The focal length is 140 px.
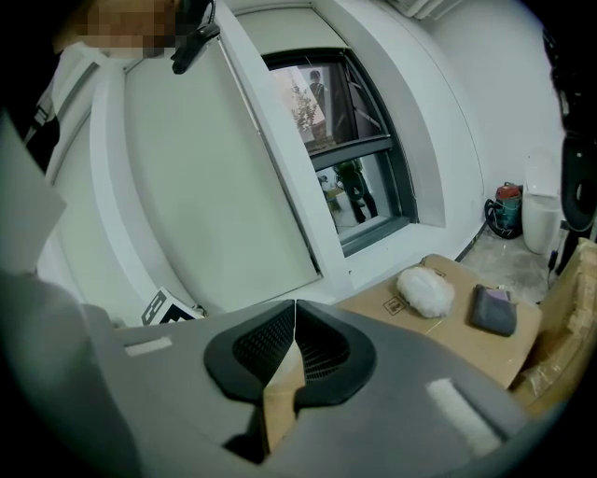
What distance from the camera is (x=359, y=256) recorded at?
2.819 ft

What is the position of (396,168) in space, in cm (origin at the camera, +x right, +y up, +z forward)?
(72.8, 49.0, 85.3)

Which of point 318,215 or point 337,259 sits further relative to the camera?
point 337,259

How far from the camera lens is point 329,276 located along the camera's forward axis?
1.921 feet

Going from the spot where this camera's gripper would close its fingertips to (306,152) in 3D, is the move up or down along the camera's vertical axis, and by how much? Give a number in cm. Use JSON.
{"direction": "up", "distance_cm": 34.6}

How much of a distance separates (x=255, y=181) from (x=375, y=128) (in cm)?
94.6

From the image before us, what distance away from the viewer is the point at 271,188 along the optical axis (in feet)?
2.132

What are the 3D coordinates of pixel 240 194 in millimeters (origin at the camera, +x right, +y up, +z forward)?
(-277, 195, 636)

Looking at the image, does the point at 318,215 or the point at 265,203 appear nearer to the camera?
the point at 318,215

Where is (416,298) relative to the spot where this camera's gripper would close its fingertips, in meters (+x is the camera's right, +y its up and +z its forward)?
(0.327, -0.117, 0.188)

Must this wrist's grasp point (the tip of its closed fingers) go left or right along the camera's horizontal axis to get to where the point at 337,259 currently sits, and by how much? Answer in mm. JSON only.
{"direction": "right", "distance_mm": 171}

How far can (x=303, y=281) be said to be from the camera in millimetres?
786

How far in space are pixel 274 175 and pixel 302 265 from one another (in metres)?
0.486

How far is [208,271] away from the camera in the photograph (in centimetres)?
69.6

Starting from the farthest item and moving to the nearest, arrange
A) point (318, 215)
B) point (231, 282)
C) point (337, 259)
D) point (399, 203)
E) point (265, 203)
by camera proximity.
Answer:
point (399, 203) → point (231, 282) → point (265, 203) → point (337, 259) → point (318, 215)

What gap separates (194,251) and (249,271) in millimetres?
324

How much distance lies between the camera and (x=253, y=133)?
22.65 inches

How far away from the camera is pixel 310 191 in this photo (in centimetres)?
49.1

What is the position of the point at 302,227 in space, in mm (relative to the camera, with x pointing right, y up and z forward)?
(25, 40, 705)

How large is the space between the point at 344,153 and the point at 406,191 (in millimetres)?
564

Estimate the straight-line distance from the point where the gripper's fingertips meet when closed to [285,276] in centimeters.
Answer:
68.3

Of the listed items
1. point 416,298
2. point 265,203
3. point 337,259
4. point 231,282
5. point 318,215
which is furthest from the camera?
point 231,282

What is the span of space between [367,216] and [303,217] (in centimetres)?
79.8

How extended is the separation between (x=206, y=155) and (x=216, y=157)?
0.058 metres

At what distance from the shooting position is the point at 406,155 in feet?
2.406

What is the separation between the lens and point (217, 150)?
57.0cm
